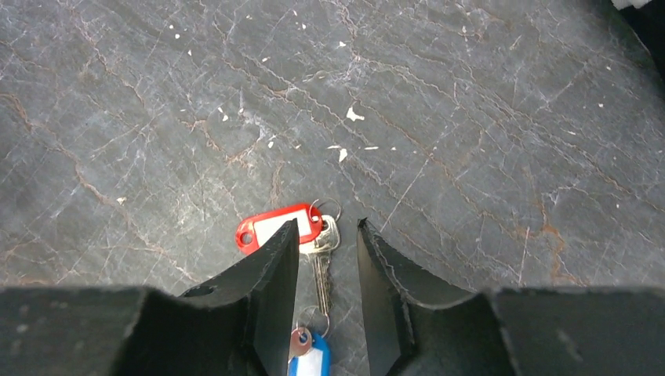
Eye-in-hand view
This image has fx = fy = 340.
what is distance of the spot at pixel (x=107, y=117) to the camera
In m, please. Looks like 0.196 meters.
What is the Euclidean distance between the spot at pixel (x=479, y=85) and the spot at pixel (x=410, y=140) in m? It's about 0.057 meters.
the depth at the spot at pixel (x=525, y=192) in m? Close to 0.199 meters.
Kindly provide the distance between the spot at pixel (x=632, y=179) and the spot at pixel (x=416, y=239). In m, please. Looks like 0.138 meters.
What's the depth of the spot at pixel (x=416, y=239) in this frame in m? 0.193 meters from the camera.
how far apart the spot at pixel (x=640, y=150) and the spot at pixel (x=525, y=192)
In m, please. That's roughly 0.079 meters.
